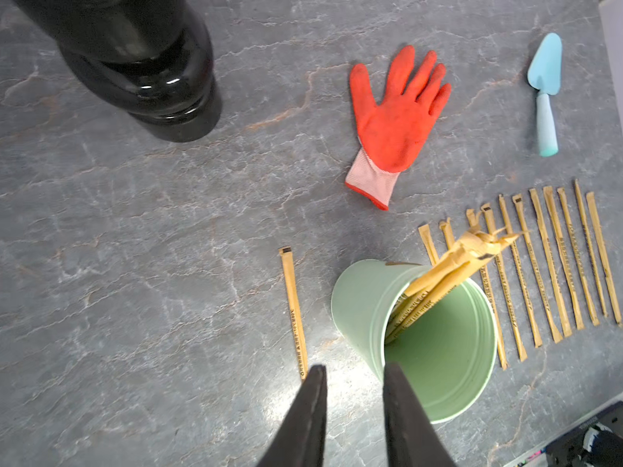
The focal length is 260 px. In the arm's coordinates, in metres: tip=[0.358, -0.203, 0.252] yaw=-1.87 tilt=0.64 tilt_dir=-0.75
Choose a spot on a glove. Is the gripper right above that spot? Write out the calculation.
Glove: at (395, 125)
Where the gripper would land: (291, 295)
Error right in the picture ≈ 0.134 m
Error up in the picture ≈ 0.210 m
Picture right, in the arm's axes = (cos(yaw), sin(yaw)) = (cos(-1.87), sin(-1.87)) = (-0.295, -0.956)
Picture up, in the arm's axes = (-sin(yaw), cos(yaw)) = (0.956, -0.295)
Move = error right · picture right + error up · picture up = 0.134 · (-0.295, -0.956) + 0.210 · (0.956, -0.295) = (0.161, -0.190) m
Goal = tip + move = (0.358, -0.203) + (0.161, -0.190) = (0.519, -0.393) m
Distance to move = √(0.161² + (-0.190)²) = 0.249 m
Lined up (within 0.02 m)? 0.249 ≥ 0.02, so no
